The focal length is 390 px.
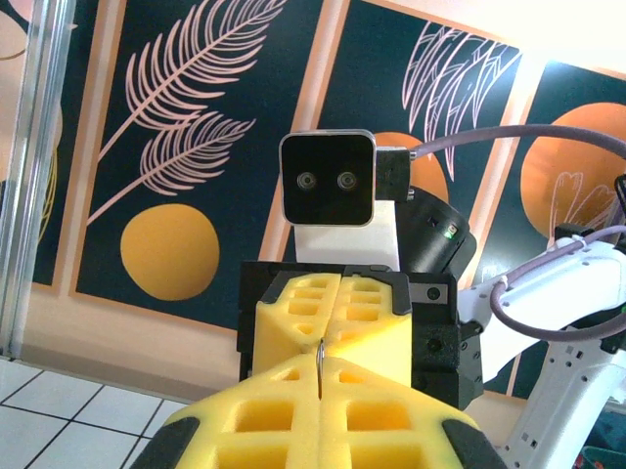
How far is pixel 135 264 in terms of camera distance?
696mm

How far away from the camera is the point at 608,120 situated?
678 mm

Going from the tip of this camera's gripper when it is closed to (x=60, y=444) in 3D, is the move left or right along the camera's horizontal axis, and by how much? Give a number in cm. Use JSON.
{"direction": "left", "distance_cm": 33.1}

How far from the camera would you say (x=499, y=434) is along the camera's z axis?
0.76 meters

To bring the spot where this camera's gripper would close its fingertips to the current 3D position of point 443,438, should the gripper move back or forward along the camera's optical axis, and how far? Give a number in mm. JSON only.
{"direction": "back", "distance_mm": 35}

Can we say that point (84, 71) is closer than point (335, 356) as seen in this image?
No

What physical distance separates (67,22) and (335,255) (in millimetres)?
687

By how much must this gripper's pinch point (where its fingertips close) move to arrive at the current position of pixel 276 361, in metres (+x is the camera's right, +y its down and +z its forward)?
(-0.011, 0.001, 0.017)

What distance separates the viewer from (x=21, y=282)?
0.68 meters

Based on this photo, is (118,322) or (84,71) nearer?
(84,71)

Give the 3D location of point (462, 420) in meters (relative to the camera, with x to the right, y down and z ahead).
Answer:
(0.025, 0.031, 0.064)

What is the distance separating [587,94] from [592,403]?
0.54 m

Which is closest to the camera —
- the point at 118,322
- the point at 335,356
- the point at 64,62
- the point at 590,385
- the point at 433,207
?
the point at 335,356

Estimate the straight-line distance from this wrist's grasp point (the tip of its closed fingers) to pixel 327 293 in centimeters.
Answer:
4.6

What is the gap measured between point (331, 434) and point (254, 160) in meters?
0.64

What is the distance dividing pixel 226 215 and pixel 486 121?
0.48 meters

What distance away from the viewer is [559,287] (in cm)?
32.4

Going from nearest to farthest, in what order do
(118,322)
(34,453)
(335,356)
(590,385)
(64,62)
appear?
(335,356) < (590,385) < (34,453) < (64,62) < (118,322)

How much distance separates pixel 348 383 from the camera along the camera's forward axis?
78 millimetres

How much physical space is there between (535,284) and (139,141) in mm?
624

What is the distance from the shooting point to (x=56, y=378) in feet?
2.04

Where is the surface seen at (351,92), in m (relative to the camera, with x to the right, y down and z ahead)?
(0.069, -0.246, 0.656)

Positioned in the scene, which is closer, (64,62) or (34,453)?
(34,453)

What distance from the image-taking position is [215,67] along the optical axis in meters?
0.64

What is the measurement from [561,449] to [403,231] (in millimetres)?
325

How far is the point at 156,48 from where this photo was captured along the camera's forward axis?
636mm

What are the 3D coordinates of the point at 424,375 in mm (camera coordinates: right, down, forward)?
(50, 62, 172)
